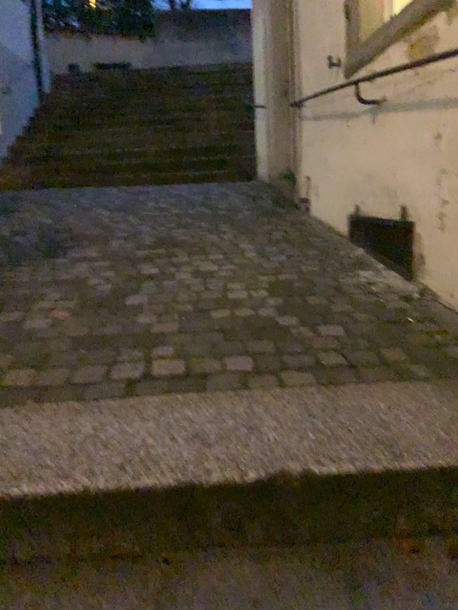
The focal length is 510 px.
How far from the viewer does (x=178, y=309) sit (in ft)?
6.28

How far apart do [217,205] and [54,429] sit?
3372 mm

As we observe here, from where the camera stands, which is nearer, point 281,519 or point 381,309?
point 281,519

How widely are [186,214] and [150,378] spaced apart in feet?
8.81

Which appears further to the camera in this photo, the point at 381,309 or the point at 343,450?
the point at 381,309

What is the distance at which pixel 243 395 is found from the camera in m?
1.31

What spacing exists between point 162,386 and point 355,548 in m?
0.62

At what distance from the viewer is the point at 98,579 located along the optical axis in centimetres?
96

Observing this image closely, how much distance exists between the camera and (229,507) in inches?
39.4

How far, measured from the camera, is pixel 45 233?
11.7 ft

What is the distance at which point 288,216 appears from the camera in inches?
149

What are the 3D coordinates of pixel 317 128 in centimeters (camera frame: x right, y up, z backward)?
(59, 113, -335)

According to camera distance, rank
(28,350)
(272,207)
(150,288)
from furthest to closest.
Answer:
(272,207)
(150,288)
(28,350)

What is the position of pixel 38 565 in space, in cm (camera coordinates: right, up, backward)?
(-37, -52, -99)

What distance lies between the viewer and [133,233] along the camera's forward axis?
11.0 feet

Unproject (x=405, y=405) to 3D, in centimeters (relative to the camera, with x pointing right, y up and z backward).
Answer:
(43, -26, -122)

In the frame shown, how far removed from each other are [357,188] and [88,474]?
2088 mm

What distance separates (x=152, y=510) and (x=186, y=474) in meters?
0.10

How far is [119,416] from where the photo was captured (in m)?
1.23

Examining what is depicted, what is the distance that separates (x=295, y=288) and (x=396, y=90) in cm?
94

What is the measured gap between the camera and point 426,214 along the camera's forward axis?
1908 millimetres

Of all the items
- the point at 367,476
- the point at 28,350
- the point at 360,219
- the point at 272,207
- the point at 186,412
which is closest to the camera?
the point at 367,476

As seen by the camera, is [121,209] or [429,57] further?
[121,209]
